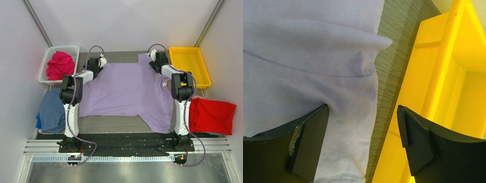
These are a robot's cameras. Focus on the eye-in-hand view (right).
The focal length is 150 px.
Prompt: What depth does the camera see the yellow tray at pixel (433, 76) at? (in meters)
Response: 0.169 meters.

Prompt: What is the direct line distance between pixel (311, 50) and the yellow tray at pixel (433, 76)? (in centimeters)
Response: 13.2 centimeters.

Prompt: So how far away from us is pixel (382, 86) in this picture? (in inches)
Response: 7.9 inches.

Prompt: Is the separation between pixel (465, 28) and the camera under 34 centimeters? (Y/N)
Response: Y.

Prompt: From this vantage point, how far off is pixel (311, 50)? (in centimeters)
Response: 13.2 centimeters.

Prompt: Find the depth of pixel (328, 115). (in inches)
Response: 6.1 inches.

